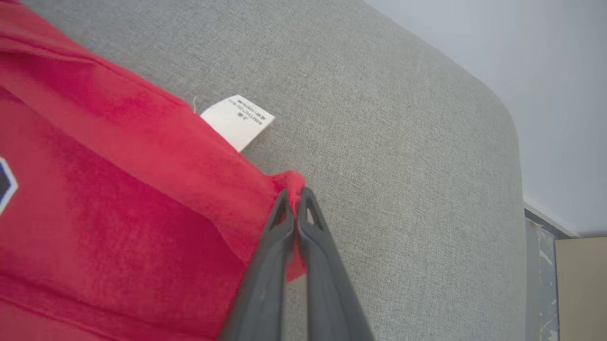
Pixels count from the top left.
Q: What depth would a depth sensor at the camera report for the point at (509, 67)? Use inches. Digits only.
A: 16.3
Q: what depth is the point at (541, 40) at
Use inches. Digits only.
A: 14.1
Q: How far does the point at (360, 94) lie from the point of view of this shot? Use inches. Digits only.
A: 8.3
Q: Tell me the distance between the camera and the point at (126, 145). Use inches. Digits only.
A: 5.1
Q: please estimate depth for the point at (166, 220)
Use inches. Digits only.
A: 5.2
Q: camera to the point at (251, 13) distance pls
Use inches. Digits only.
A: 7.5
